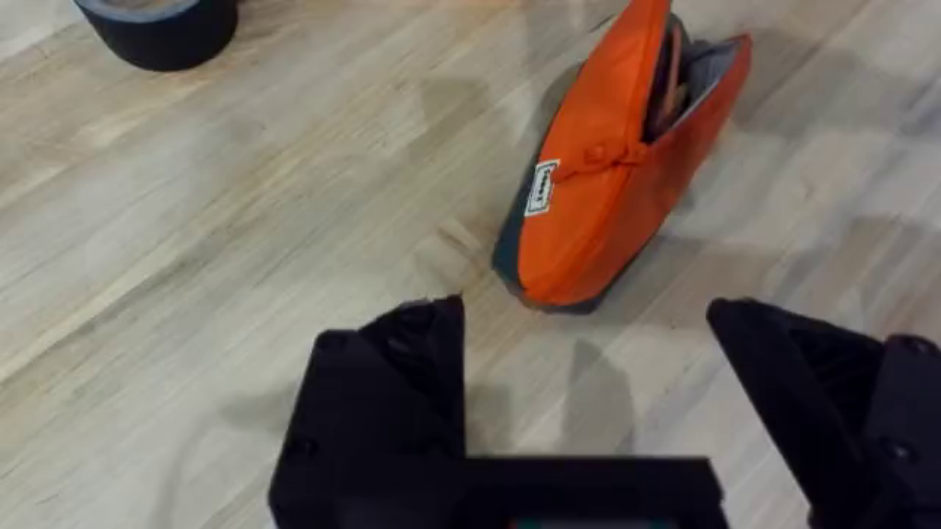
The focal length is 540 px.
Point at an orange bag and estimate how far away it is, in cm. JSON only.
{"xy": [644, 109], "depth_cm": 30.2}
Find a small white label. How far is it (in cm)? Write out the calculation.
Location: (537, 206)
Edges: (536, 214), (546, 162)
Apparent size = √((546 − 536)² + (214 − 162)²) = 53 px
Real size ≈ 3.5 cm
Depth = focal length × real size / apparent size = 540 × 3.5 / 53 = 35.7 cm
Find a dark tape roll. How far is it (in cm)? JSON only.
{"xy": [171, 37], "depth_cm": 34.1}
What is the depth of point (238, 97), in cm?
37.1
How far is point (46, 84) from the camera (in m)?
0.354
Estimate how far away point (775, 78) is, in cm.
44.3
